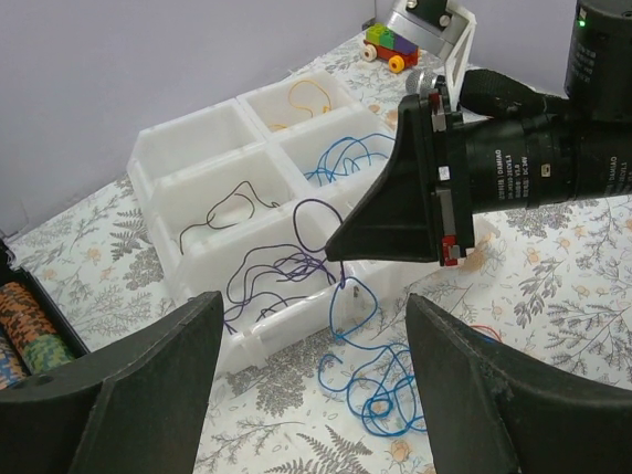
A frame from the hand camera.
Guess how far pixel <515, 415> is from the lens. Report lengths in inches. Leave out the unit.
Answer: 2.7
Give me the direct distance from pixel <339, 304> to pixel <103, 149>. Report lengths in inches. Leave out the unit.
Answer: 17.5
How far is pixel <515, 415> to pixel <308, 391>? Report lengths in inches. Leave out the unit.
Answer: 15.1
